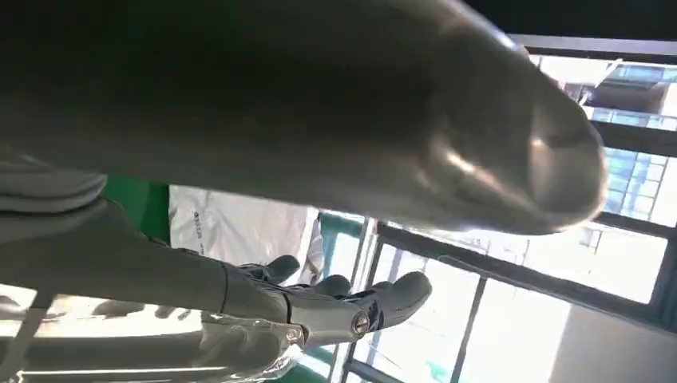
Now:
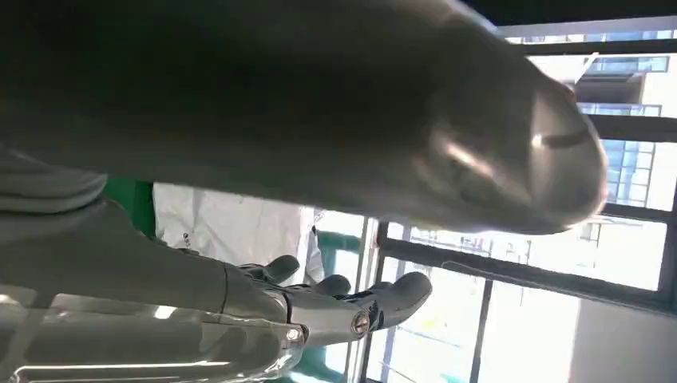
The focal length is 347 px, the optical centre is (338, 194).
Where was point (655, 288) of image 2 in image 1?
[646, 301]
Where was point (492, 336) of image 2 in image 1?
[481, 331]
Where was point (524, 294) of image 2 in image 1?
[516, 294]
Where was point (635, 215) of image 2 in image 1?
[637, 227]
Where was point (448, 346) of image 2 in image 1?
[436, 337]
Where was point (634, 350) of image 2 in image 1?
[618, 358]
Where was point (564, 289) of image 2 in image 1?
[557, 294]
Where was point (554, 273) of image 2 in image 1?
[549, 277]
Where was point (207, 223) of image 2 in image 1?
[217, 205]
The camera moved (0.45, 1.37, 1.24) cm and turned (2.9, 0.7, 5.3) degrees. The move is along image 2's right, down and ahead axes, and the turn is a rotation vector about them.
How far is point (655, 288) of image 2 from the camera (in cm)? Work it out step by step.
In image 1: (646, 301)
Lens distortion: small
Corrected for the turn = (646, 301) rotated by (-2.9, -0.7, -5.3) degrees = (652, 290)
Shift in x = 652 - 655 = -3 px, too small to triangulate
Depth by eye: about 230.8 cm
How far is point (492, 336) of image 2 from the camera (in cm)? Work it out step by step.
In image 1: (481, 331)
Lens distortion: small
Corrected for the turn = (481, 331) rotated by (-2.9, -0.7, -5.3) degrees = (492, 337)
Shift in y = 337 - 336 = 1 px, too small to triangulate
Depth by eye: about 276.8 cm
